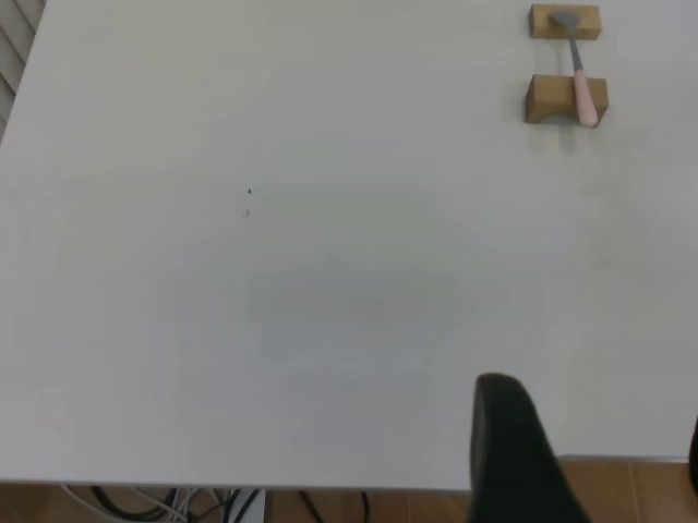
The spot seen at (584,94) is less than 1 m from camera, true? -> yes
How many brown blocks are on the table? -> Two
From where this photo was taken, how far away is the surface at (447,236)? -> approximately 0.527 m
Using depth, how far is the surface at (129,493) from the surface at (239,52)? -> approximately 1.090 m
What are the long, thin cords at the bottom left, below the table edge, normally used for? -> They carry electrical power or data between devices.
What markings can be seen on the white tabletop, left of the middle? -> A few small dark specks
